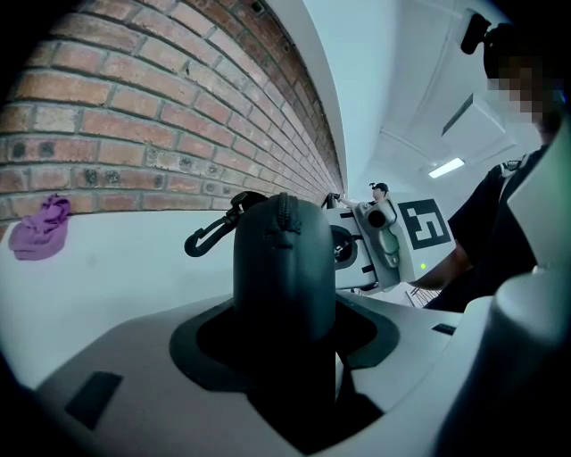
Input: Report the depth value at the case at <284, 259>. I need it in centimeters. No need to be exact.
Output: 7 centimeters
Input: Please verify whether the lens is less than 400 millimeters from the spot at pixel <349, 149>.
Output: no
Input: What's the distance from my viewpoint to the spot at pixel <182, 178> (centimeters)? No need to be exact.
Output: 33 centimeters
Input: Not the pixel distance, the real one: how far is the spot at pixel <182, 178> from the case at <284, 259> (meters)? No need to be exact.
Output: 0.42 meters
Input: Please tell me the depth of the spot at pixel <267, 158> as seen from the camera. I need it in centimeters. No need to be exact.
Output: 57 centimeters
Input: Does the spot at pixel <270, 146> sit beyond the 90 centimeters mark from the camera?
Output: no
